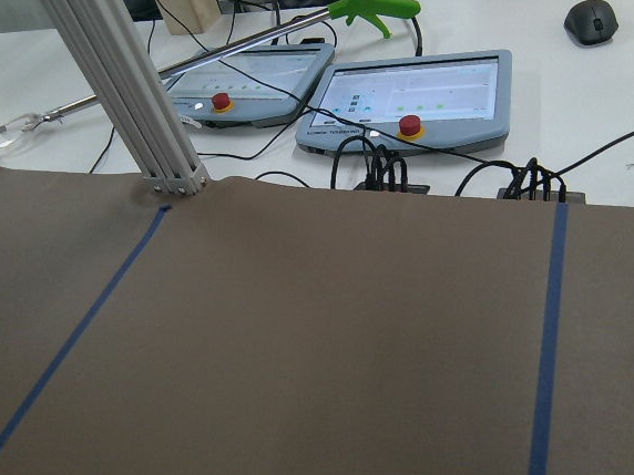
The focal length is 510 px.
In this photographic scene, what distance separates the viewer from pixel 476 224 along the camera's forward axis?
45.7 centimetres

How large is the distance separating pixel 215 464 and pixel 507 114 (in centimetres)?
54.5

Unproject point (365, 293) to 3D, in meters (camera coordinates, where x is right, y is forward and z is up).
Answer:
(0.041, 0.433, -0.048)

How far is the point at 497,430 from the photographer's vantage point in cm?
33.1

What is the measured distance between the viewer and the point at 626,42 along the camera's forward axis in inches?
30.36

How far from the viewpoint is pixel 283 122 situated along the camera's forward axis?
2.679 feet

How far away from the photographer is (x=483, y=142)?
65.8cm

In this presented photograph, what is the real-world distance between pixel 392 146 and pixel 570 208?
0.924 feet

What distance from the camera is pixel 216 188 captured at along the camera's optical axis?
579 millimetres

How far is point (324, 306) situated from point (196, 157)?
239 mm

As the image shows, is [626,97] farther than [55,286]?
Yes

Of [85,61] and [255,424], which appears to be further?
[85,61]

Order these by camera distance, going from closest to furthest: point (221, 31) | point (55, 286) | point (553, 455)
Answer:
point (553, 455) < point (55, 286) < point (221, 31)

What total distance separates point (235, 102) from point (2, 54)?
2.989 feet

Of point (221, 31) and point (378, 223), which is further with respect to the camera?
point (221, 31)

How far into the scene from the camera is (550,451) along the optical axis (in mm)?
314

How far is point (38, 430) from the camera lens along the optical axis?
16.36 inches

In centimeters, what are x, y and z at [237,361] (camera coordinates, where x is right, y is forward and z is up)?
(-6.4, 41.6, -10.1)

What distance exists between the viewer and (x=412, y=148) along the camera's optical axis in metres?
0.672

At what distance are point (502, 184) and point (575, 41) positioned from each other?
0.362 meters

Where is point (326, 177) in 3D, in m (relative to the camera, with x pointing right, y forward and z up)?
(0.013, 0.712, 0.083)

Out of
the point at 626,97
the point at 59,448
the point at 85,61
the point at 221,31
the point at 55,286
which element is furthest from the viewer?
the point at 221,31

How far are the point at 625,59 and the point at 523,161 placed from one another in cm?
27.1
